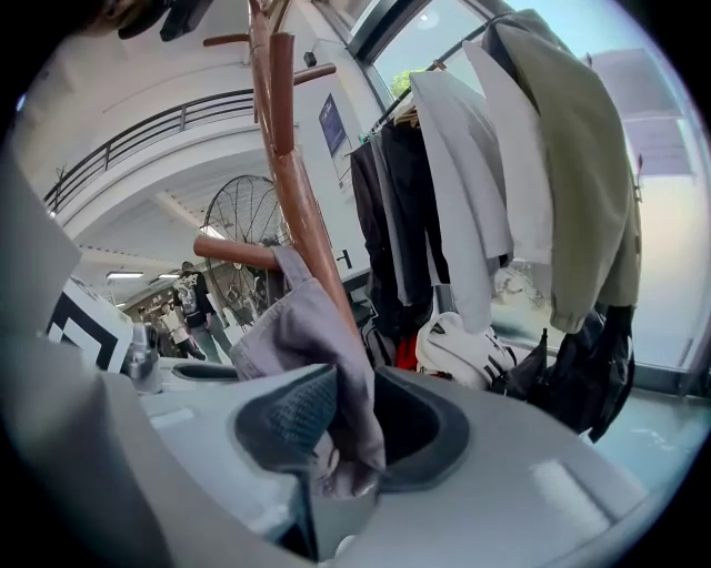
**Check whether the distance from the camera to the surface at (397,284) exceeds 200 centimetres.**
Nope

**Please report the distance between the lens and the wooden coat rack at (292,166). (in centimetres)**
11.7 centimetres

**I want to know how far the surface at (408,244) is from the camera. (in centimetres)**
53.3 centimetres

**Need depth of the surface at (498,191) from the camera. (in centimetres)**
27.7 centimetres

